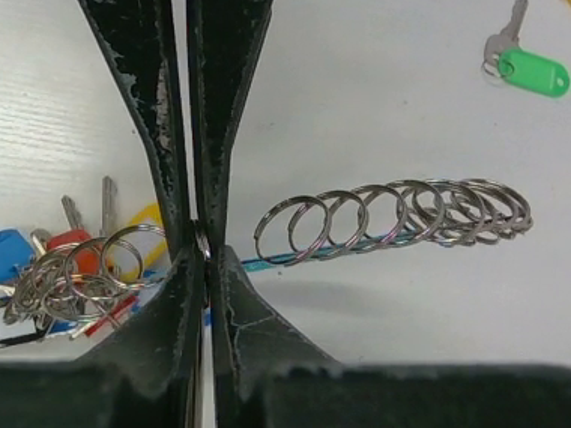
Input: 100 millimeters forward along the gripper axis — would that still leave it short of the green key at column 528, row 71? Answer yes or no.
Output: Yes
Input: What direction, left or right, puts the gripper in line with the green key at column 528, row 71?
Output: right
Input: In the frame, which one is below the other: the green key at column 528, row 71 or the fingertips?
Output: The fingertips
